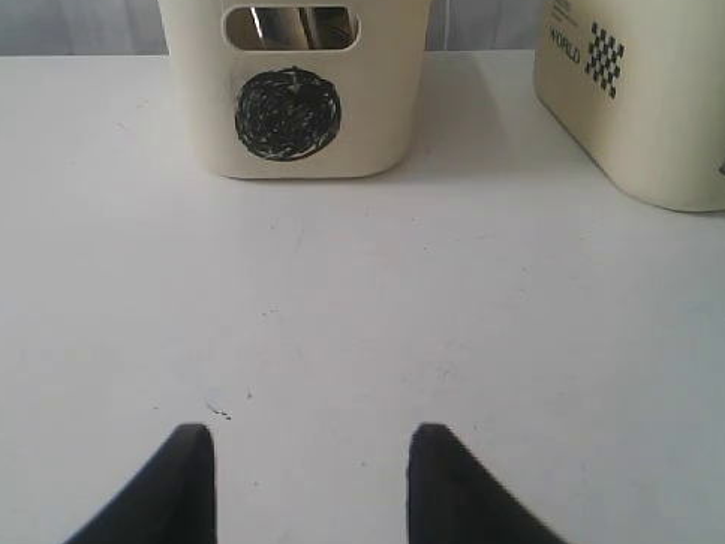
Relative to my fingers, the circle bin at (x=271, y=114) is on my left.
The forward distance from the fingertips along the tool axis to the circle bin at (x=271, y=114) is 36 centimeters.
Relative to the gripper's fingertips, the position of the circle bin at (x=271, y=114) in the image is higher.
